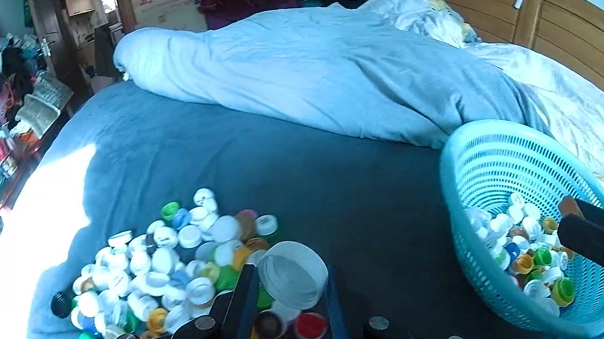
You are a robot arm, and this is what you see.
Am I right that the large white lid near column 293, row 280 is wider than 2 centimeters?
yes

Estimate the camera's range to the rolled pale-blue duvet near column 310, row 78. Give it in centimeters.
58.8 centimeters

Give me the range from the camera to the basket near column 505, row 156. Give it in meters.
0.336 meters

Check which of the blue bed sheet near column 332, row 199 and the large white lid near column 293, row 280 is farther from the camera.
the blue bed sheet

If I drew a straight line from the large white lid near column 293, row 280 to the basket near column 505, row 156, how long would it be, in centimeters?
44.4 centimeters

